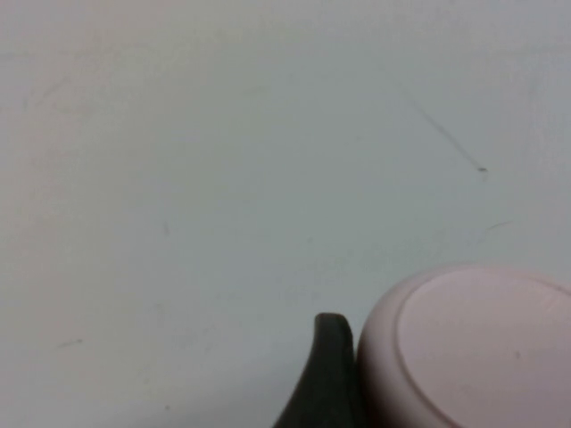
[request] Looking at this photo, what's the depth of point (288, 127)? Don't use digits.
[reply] Twenty-nine centimetres.
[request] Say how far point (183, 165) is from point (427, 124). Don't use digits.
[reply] Fourteen centimetres.
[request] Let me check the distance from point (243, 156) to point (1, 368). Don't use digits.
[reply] Fifteen centimetres.
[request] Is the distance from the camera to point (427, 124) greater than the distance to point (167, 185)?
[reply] Yes.
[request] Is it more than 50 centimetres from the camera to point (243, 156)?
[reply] No.
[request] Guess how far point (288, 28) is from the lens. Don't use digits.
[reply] Thirty-one centimetres.
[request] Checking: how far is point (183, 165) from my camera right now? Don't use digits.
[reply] Twenty-seven centimetres.
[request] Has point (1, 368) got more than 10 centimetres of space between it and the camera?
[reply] Yes.
